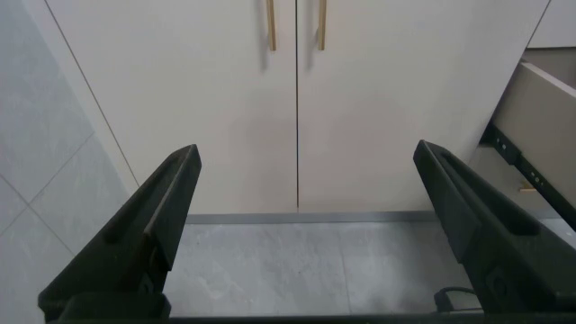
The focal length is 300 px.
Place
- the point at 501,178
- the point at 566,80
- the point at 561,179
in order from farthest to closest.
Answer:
the point at 501,178 > the point at 566,80 > the point at 561,179

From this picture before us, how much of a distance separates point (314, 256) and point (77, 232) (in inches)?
23.31

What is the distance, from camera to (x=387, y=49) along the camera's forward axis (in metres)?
0.532

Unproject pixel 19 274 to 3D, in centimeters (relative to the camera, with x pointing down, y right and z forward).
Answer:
(17.2, -42.9, 46.5)

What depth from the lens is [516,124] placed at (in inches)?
22.51

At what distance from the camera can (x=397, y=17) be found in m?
0.495

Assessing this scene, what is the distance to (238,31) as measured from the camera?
512mm

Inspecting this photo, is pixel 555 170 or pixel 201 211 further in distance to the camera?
pixel 201 211

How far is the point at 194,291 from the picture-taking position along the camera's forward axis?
799 mm

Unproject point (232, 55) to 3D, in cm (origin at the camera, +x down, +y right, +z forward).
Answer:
(-20.5, -10.0, 53.8)

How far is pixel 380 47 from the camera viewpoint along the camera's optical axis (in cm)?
52.9

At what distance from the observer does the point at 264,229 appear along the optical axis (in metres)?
0.934

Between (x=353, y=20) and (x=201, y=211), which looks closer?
(x=353, y=20)

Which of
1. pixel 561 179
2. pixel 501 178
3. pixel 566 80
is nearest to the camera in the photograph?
pixel 561 179

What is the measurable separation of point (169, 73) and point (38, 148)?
25.9 centimetres

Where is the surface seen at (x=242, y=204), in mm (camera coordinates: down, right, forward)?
(104, -123, 815)

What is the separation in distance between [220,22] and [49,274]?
54.2 cm

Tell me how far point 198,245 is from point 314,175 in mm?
431

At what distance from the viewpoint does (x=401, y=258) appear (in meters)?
0.856

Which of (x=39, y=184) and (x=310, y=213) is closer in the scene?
(x=39, y=184)

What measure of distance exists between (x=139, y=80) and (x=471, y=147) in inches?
29.04

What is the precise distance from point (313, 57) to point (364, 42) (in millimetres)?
94

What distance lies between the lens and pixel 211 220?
94.0 cm
